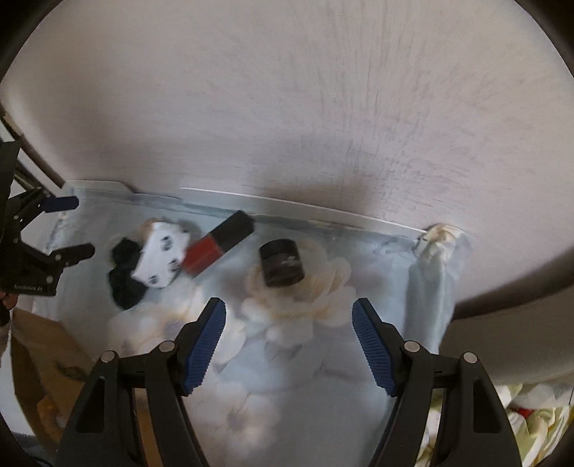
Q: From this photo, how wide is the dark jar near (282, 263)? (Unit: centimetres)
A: Approx. 3.3 centimetres.
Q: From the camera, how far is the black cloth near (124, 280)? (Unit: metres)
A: Approx. 0.186 metres.
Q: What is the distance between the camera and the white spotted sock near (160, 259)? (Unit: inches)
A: Approx. 7.1 inches.
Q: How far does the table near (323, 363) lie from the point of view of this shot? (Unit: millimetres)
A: Approx. 166 millimetres.
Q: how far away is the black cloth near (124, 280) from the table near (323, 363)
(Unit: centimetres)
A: Approx. 21.3 centimetres.
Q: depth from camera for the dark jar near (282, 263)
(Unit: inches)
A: Approx. 6.9 inches.
